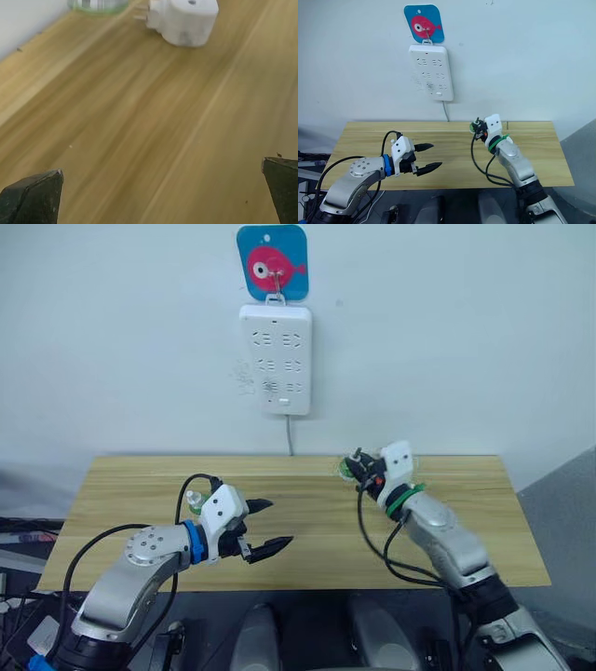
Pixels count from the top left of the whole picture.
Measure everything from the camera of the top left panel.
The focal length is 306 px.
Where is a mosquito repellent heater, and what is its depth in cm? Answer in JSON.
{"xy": [184, 15], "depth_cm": 33.0}
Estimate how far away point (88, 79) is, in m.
0.311
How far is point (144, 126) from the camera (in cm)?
29.0
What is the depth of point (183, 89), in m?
0.324
